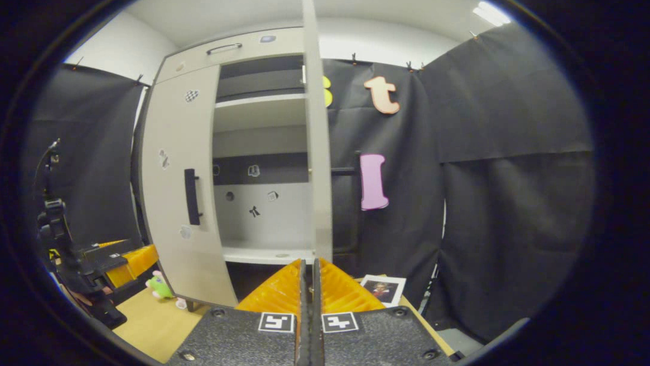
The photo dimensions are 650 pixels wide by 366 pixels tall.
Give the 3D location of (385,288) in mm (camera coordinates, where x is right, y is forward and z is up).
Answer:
(239, 596, -445)

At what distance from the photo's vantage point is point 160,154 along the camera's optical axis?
0.36 m

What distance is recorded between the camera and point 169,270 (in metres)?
0.40

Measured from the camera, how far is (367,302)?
7.7 cm

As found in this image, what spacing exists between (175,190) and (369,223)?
0.90 meters

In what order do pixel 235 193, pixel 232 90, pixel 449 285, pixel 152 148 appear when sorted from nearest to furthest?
pixel 152 148, pixel 232 90, pixel 235 193, pixel 449 285

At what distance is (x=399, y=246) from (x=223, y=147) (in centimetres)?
106.2

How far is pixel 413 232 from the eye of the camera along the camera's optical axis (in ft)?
3.28

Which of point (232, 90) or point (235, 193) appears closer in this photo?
point (232, 90)

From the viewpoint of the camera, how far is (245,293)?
51.2cm

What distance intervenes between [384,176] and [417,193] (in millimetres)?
228

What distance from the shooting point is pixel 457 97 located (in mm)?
724

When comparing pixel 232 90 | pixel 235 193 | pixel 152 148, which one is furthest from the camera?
pixel 235 193

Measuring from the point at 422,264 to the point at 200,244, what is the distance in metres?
1.22

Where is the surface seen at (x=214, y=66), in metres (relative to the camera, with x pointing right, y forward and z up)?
(-0.295, 0.375, 0.373)

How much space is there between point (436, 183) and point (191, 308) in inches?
54.95

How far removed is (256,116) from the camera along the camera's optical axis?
521mm

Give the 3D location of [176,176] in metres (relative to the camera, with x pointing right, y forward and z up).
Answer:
(-0.367, 0.377, 0.019)

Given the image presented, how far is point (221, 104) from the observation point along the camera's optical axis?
15.70 inches

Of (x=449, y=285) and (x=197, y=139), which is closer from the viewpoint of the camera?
(x=197, y=139)

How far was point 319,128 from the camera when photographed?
0.15 metres

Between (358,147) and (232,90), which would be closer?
(232,90)

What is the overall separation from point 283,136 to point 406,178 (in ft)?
2.25
